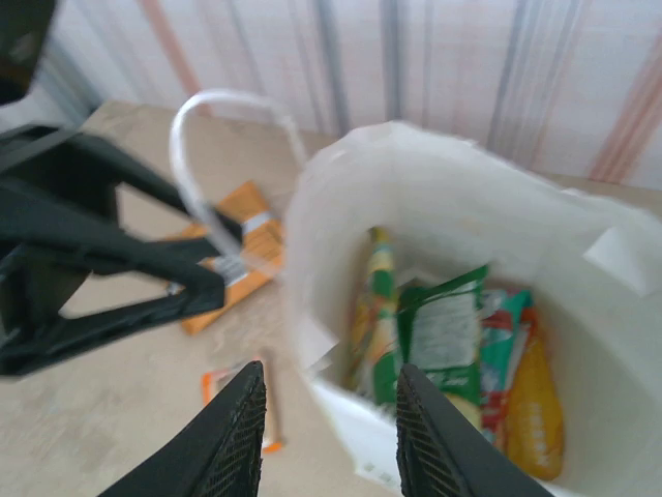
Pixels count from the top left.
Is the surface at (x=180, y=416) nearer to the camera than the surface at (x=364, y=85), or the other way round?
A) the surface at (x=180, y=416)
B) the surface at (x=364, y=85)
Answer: A) the surface at (x=180, y=416)
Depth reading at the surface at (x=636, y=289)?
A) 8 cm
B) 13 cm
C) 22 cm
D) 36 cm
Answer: C) 22 cm
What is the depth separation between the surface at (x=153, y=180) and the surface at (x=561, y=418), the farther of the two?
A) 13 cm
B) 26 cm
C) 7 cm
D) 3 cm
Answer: A) 13 cm
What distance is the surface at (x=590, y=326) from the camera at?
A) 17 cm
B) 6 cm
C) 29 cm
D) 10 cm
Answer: C) 29 cm
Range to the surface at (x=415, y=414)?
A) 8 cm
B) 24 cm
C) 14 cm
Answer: A) 8 cm
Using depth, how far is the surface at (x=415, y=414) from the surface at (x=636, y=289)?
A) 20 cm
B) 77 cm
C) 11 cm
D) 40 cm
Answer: A) 20 cm
